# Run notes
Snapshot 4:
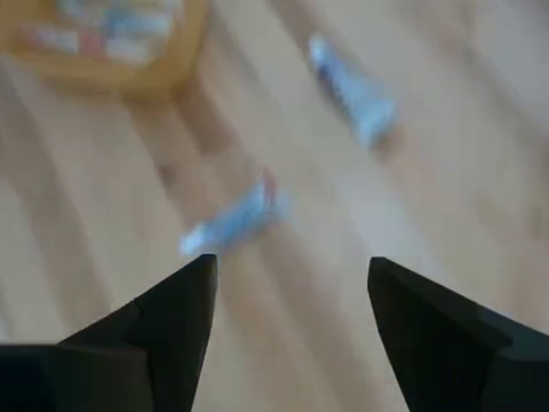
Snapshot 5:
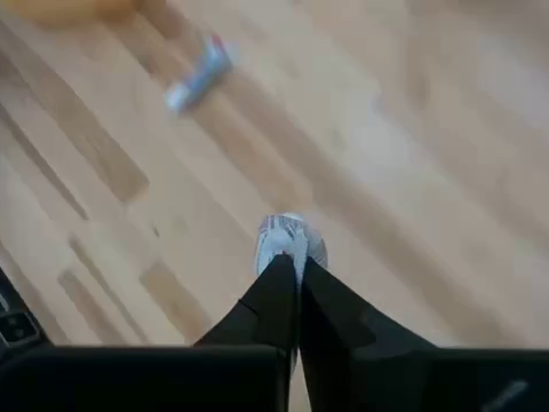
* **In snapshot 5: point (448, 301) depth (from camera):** 37.3 cm.
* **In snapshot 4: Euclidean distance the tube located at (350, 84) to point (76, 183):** 27.7 cm.
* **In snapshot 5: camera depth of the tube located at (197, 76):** 44.0 cm.
